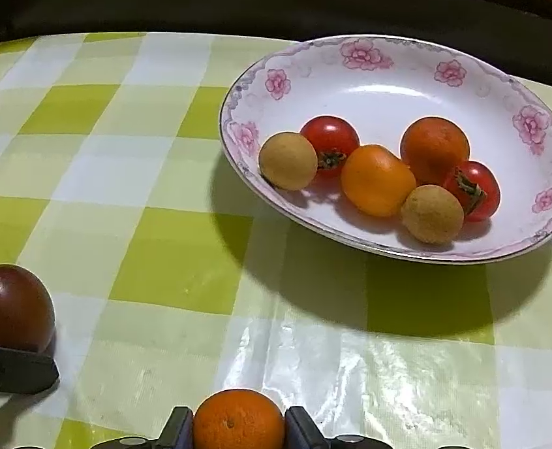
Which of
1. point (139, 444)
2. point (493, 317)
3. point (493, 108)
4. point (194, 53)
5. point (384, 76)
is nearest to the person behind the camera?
point (139, 444)

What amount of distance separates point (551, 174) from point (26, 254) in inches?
10.41

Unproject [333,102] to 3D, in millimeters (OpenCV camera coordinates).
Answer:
(34, -72, 279)

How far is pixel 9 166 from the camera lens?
26.0 centimetres

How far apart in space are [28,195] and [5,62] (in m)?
0.19

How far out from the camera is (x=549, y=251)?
0.21m

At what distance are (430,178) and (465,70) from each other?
0.10m

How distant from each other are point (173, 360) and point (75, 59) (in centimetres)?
26.8

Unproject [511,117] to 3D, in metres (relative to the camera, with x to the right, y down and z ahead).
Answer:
(0.137, -0.066, 0.254)

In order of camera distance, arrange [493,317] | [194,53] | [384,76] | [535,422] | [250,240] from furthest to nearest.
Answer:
[194,53] → [384,76] → [250,240] → [493,317] → [535,422]

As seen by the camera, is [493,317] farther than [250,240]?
No

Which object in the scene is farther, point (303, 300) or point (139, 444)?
point (303, 300)

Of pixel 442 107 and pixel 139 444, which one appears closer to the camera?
pixel 139 444

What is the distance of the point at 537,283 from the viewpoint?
202mm

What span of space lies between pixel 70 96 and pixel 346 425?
10.76 inches

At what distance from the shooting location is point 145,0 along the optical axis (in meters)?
0.35

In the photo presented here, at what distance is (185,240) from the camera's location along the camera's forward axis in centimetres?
22.2

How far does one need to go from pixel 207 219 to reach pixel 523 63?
0.880 ft

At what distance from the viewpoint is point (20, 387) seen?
15.5 cm

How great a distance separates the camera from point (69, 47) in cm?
35.2

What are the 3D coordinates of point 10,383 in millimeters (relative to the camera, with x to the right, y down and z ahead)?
(-97, 55, 150)

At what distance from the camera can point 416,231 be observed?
7.90 inches

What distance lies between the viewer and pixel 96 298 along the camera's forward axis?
199 mm
